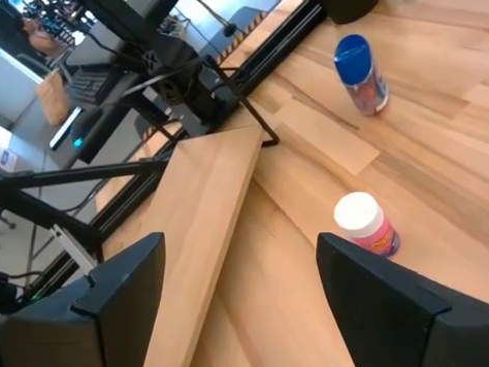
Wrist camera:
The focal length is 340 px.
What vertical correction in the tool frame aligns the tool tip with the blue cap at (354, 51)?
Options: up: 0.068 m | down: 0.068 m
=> up: 0.068 m
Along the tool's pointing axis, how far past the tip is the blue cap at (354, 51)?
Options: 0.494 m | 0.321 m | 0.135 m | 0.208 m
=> 0.321 m
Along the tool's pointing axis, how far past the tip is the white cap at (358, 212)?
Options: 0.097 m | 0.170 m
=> 0.170 m
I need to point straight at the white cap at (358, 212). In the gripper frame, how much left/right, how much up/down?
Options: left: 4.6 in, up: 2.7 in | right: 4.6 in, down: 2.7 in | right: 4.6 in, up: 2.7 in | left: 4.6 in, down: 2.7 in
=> right: 4.6 in, down: 2.7 in
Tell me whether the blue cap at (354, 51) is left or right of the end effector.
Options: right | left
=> right
